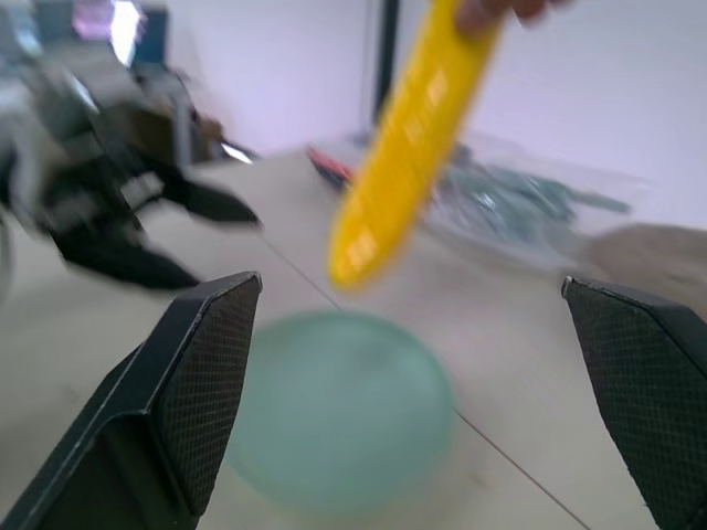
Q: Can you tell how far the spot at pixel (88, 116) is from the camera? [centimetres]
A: The spot at pixel (88, 116) is at a depth of 22.1cm.
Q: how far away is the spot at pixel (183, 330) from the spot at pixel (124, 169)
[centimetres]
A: The spot at pixel (124, 169) and the spot at pixel (183, 330) are 22.5cm apart.
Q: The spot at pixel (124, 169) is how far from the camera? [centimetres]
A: From where the picture was taken, the spot at pixel (124, 169) is about 25.5cm away.
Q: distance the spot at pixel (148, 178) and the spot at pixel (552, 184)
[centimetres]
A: The 3D distance between the spot at pixel (148, 178) and the spot at pixel (552, 184) comes to 52.6cm.
